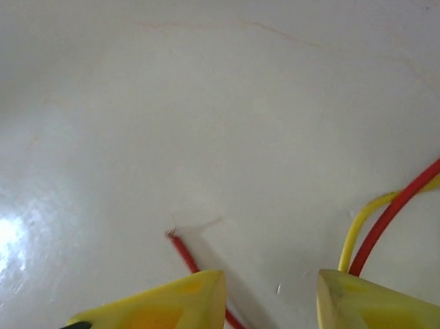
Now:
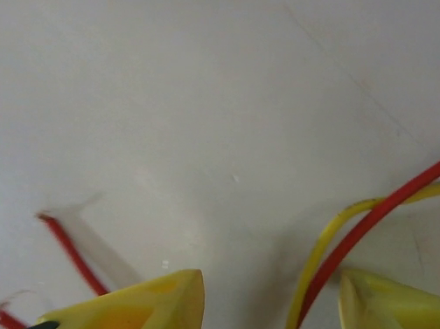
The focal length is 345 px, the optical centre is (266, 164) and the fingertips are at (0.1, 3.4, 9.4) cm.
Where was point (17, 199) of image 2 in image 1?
[149, 219]
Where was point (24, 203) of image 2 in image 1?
[155, 224]
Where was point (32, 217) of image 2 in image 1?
[162, 236]
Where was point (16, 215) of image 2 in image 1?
[149, 235]
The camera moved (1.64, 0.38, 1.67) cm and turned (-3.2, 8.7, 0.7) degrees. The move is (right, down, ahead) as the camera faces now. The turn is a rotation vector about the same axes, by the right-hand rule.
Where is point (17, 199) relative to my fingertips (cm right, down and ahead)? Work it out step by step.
Same point in image 1: (149, 219)
Lens distortion: small
Corrected for the turn = (149, 219) rotated by (3.2, -8.7, -0.7) degrees = (89, 204)
Disparity in x = 89 − 17 = 72 px
Pixels from centre = 89 − 266 = -177 px
Depth = (focal length × move right − pixels from centre × move ahead) / disparity = (345 × 1.64 − (-177) × 1.67) / 72 = (565.8 − (-295.59)) / 72 = 861.39 / 72 = 12.0 cm
Right of the camera = (x − centre x) × depth / focal length = (17 − 266) × 12.0 / 345 = -8.7 cm
Down from the camera = (y − centre y) × depth / focal length = (199 − 164) × 12.0 / 345 = 1.2 cm
Offset = (right, down, depth) − fingertips = (-8.7, 1.2, 12.0) − (0.1, 3.4, 9.4) = (-8.8, -2.2, 2.6) cm
Is that point where the fingertips would close? no
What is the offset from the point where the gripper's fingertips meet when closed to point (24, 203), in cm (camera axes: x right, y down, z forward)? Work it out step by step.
Same point in image 1: (155, 224)
Lens distortion: small
Corrected for the turn = (155, 224) rotated by (3.2, -8.7, -0.7) degrees = (96, 209)
Disparity in x = 96 − 24 = 72 px
Pixels from centre = 96 − 266 = -170 px
Depth = (focal length × move right − pixels from centre × move ahead) / disparity = (345 × 1.64 − (-170) × 1.67) / 72 = (565.8 − (-283.9)) / 72 = 849.7 / 72 = 11.8 cm
Right of the camera = (x − centre x) × depth / focal length = (24 − 266) × 11.8 / 345 = -8.3 cm
Down from the camera = (y − centre y) × depth / focal length = (203 − 164) × 11.8 / 345 = 1.3 cm
Offset = (right, down, depth) − fingertips = (-8.3, 1.3, 11.8) − (0.1, 3.4, 9.4) = (-8.4, -2.1, 2.4) cm
Is that point where the fingertips would close? no
